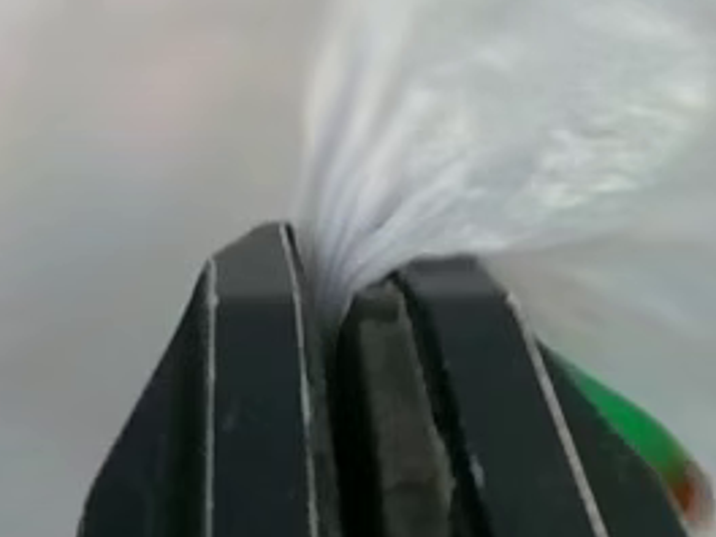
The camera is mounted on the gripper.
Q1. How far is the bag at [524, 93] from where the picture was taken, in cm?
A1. 12.0 cm

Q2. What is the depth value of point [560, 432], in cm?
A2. 7.0 cm

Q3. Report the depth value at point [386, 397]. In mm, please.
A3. 74 mm

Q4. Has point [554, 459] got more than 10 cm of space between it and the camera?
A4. no

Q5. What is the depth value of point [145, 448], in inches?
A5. 2.7 in

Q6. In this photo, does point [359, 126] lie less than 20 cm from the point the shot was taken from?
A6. yes

